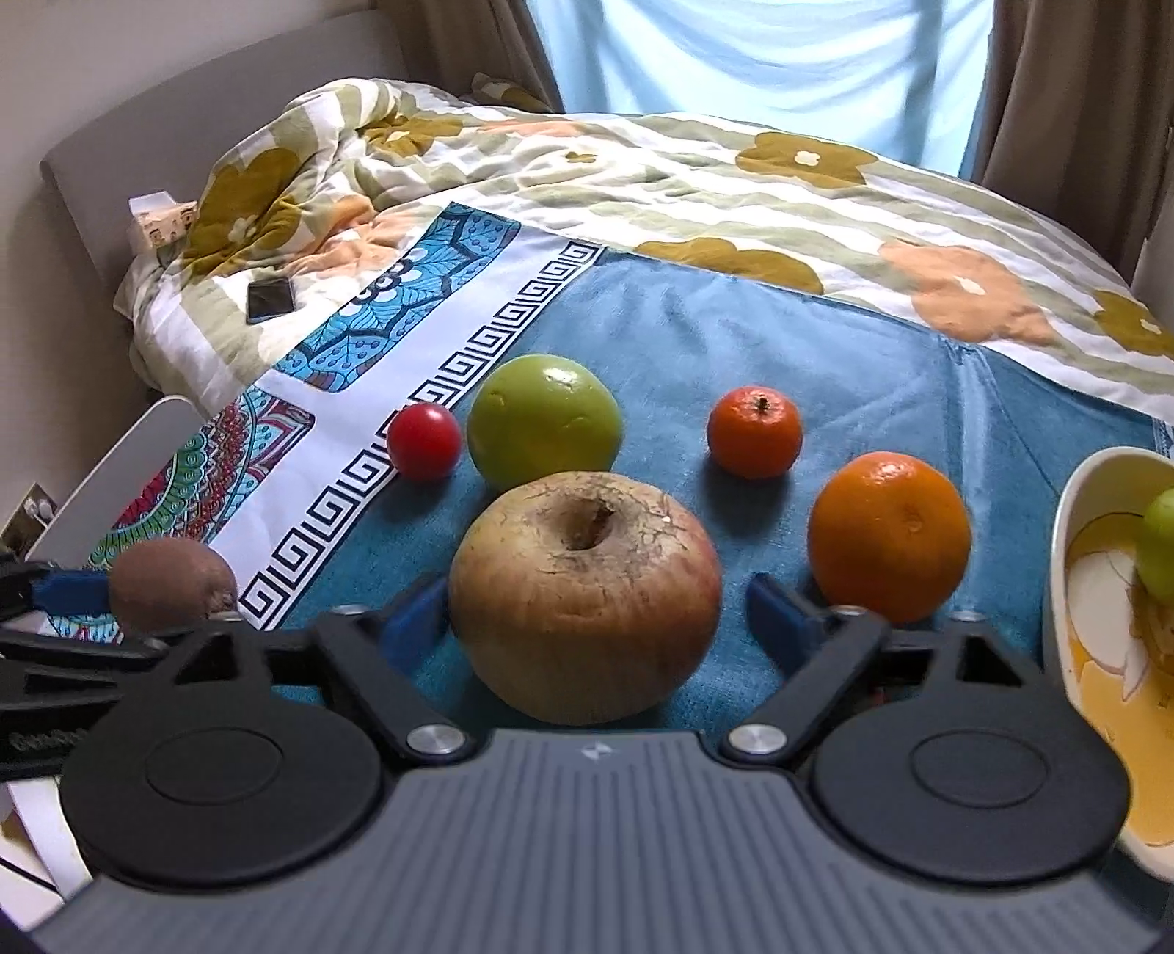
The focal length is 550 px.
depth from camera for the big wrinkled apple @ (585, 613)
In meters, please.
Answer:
0.104 m.
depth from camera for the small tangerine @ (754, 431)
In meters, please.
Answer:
0.197 m.
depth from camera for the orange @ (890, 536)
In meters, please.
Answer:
0.145 m.
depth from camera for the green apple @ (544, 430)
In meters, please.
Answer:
0.183 m.
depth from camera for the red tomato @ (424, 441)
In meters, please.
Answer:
0.210 m.
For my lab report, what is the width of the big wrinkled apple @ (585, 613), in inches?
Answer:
2.4 in.
